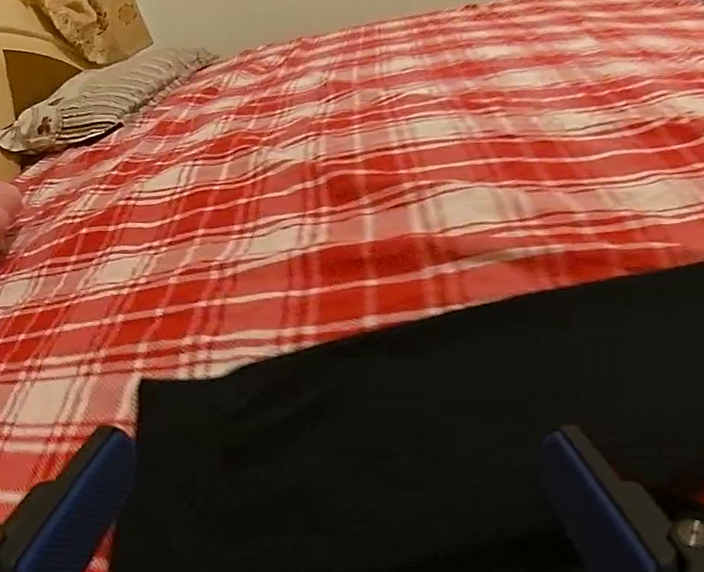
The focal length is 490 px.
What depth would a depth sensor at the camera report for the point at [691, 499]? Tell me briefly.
Approximately 6.2 in.
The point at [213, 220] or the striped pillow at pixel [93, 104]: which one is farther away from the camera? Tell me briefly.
It's the striped pillow at pixel [93, 104].
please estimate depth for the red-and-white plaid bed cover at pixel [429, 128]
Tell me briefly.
Its depth is about 19.9 in.
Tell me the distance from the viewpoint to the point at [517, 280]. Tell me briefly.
It's 11.6 in away.
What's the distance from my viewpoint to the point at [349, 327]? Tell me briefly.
Approximately 11.7 in.
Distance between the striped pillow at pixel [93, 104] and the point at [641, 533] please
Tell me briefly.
approx 44.5 in
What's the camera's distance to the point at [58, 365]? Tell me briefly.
It's roughly 13.0 in from the lens.
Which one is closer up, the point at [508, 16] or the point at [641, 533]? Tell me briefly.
The point at [641, 533], it seems.
